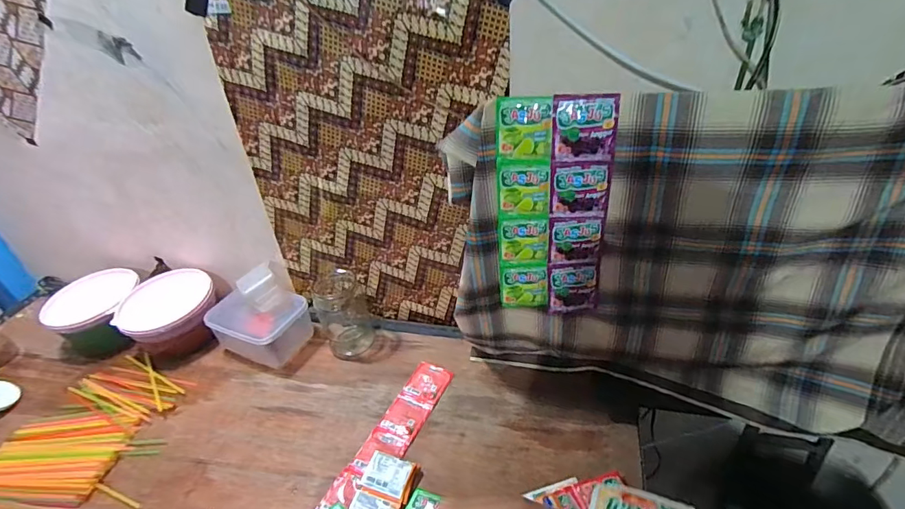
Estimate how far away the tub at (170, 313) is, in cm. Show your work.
Edges: (118, 306), (214, 305)
Physical size ≈ 21.1 cm
Apparent size = √((214 − 118)² + (306 − 305)²) = 96 px
Focal length ≈ 460 px
Distance = focal length × physical size ÷ apparent size = 460 × 21.1 ÷ 96 = 101.1 cm
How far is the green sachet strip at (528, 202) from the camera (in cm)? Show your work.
Edges: (524, 96), (524, 307)
Physical size ≈ 28.5 cm
Apparent size = 307 − 96 = 211 px
Distance = focal length × physical size ÷ apparent size = 460 × 28.5 ÷ 211 = 62.1 cm
